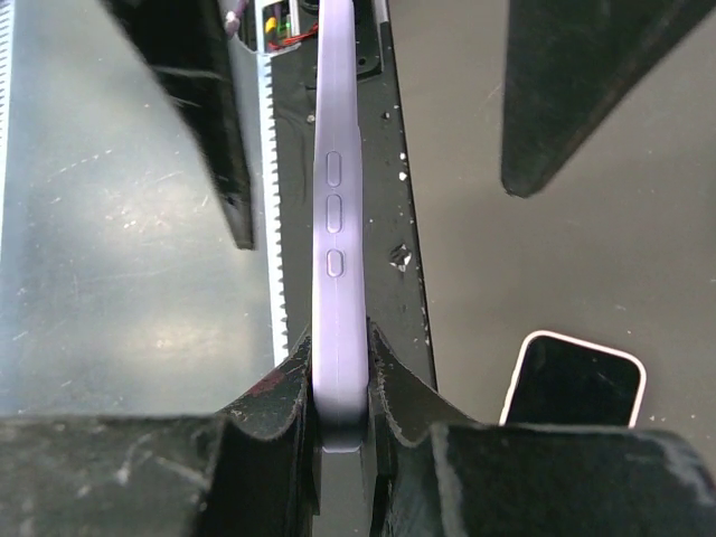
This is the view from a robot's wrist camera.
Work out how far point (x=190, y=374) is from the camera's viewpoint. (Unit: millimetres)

about 385mm

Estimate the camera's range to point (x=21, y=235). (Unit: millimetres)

about 482mm

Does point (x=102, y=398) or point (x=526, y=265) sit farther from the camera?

point (x=102, y=398)

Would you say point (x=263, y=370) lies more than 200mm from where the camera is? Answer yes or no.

yes

